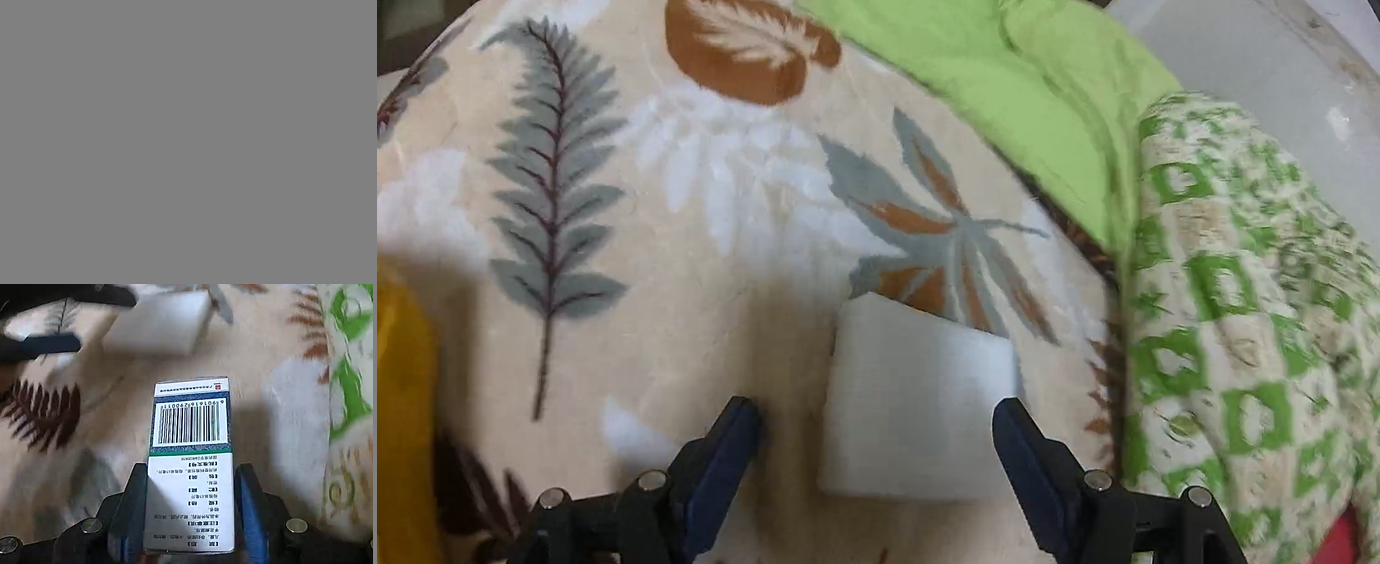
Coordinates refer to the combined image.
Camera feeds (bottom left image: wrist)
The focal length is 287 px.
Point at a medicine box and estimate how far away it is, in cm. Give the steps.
Pixel: (191, 463)
Edges: (147, 465), (234, 465)
Apparent size = 234 − 147 = 87 px
Actual size ≈ 3.3 cm
Depth = focal length × actual size / apparent size = 287 × 3.3 / 87 = 10.9 cm
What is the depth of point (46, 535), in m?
0.145
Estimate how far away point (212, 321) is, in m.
0.222
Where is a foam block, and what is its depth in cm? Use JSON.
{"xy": [158, 329], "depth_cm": 21.7}
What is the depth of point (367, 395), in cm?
8.9
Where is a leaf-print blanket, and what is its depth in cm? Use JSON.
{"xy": [242, 324], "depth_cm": 20.9}
